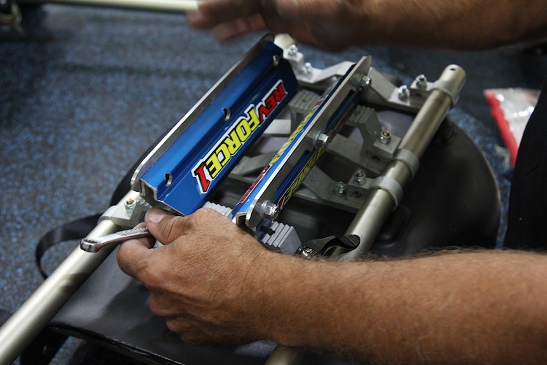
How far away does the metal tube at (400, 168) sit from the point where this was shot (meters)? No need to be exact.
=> 0.87 meters.
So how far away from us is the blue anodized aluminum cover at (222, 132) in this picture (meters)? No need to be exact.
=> 0.81 meters.
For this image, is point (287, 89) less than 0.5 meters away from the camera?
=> No.
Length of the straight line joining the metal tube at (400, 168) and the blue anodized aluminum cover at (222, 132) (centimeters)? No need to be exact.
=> 21 centimeters.
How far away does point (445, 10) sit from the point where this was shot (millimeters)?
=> 843 millimeters.
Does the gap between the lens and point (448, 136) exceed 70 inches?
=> No.
